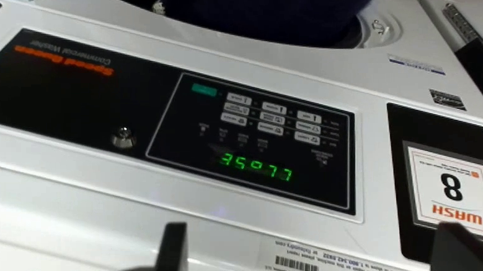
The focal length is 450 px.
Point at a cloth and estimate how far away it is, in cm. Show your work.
Pixel: (284, 3)
Edges: (154, 5), (366, 5)
Apparent span = 366 - 154 = 212 px
Actual span ≈ 38.4 cm
Depth = focal length * actual span / apparent span = 450 * 38.4 / 212 = 81.5 cm
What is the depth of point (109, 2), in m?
0.54
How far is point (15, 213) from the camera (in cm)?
31.4
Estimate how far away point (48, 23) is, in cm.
46.9
